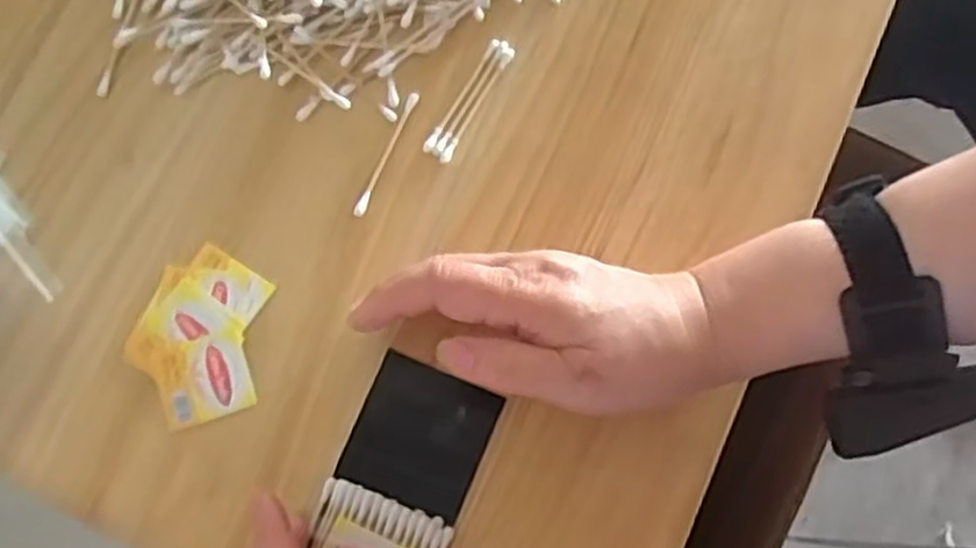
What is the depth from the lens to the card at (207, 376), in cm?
40.9
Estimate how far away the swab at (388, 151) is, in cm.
43.5
